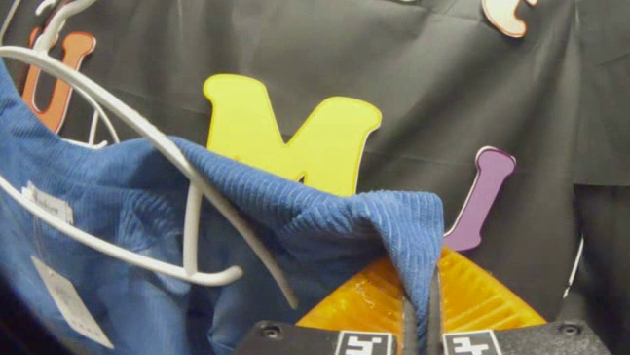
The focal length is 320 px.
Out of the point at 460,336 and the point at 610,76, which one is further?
the point at 610,76

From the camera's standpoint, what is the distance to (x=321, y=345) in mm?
71

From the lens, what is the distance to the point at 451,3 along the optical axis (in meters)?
0.568

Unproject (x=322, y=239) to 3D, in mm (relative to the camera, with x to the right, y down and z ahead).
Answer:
(2, 31, 135)

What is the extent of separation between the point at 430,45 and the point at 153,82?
587mm

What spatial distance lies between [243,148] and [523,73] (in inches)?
26.74

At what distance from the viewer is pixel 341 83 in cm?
56.3

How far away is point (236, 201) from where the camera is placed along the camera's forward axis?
0.491 ft

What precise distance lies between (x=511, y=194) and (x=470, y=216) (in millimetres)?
133

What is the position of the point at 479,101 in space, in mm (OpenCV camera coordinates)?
(359, -185, 600)

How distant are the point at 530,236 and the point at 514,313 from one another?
29.33 inches

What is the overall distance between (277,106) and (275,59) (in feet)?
0.327

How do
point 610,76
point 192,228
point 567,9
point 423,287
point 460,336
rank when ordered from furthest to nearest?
1. point 567,9
2. point 610,76
3. point 192,228
4. point 423,287
5. point 460,336

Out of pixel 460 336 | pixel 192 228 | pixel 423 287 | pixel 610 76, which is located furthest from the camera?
pixel 610 76

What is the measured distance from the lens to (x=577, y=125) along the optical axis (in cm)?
61.4

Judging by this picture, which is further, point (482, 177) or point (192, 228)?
point (482, 177)

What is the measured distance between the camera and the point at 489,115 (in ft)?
1.975

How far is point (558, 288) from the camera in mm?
653

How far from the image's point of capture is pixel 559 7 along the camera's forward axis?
60.0cm

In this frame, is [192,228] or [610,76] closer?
[192,228]

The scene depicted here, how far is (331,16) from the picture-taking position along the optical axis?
546 millimetres

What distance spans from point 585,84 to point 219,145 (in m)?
0.943

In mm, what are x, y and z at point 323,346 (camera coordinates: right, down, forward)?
(-2, 50, 71)
